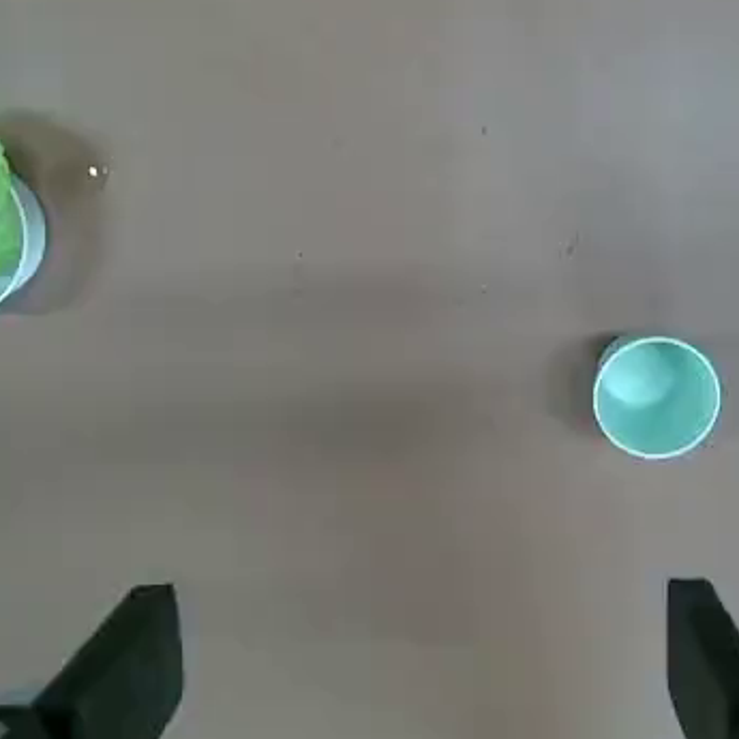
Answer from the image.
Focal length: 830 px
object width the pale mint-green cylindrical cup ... 8.5 cm.
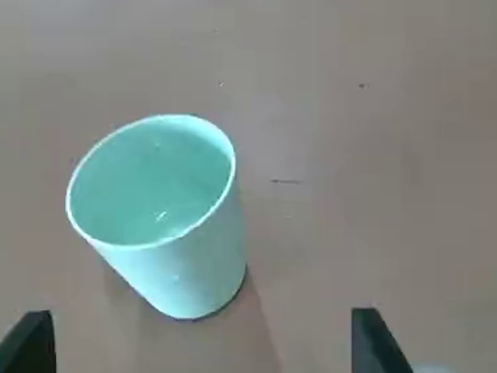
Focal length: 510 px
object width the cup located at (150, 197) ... 9.8 cm.
